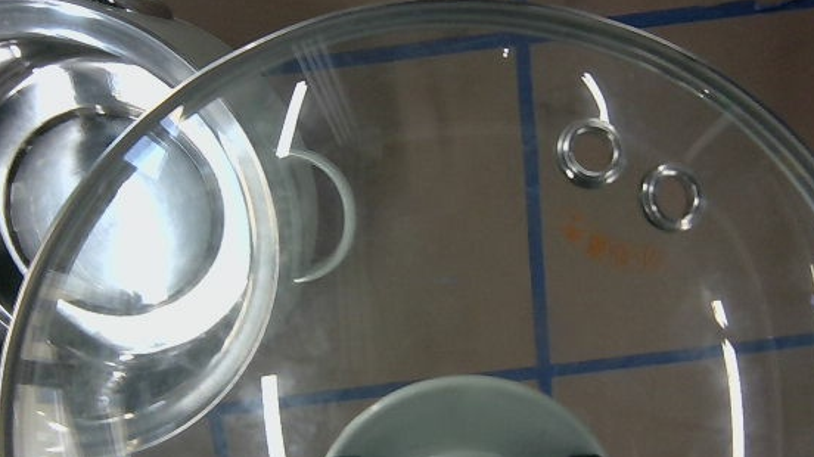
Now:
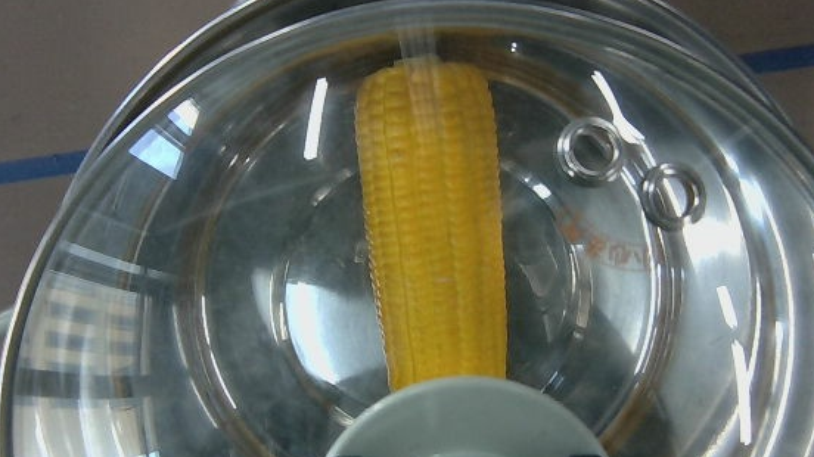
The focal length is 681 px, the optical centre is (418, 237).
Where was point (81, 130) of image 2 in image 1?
out of view
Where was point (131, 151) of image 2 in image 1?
out of view
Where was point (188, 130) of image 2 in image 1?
out of view
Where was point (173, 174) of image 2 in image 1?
out of view
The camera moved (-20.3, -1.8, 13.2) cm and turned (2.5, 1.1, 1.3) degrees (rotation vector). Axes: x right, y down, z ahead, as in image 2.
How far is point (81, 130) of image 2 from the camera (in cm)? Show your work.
In image 1: out of view, so can't triangulate
Estimated depth ≈ 31.1 cm
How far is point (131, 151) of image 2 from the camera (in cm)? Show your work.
In image 1: out of view, so can't triangulate
Estimated depth ≈ 17.9 cm
